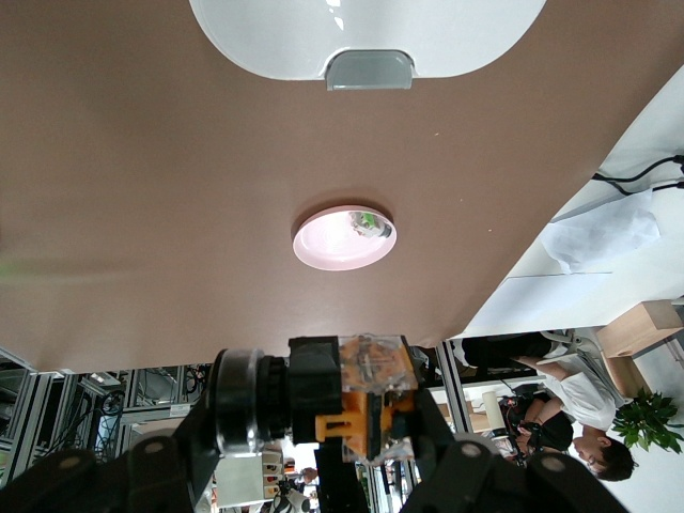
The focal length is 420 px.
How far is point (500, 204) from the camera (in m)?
0.72
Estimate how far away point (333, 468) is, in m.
0.12
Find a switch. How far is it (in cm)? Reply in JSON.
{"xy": [374, 374], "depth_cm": 13.2}
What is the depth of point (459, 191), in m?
0.68
